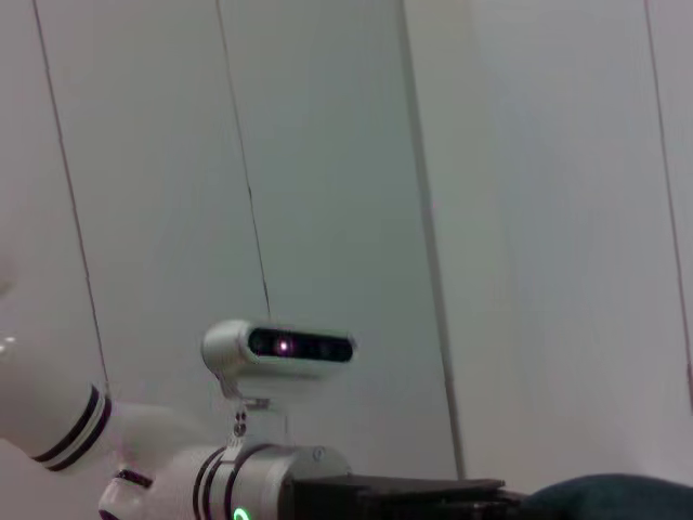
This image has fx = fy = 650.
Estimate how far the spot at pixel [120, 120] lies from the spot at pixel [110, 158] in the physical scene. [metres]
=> 0.07
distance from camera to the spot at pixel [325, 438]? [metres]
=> 1.35
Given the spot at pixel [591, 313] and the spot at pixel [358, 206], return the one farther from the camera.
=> spot at pixel [358, 206]
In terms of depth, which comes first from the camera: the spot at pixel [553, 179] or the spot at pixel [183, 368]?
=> spot at pixel [553, 179]
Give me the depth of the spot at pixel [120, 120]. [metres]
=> 1.21
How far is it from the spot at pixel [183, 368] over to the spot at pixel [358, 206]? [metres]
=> 0.48
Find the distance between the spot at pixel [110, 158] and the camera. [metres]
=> 1.23
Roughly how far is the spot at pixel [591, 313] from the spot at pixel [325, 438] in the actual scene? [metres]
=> 0.78
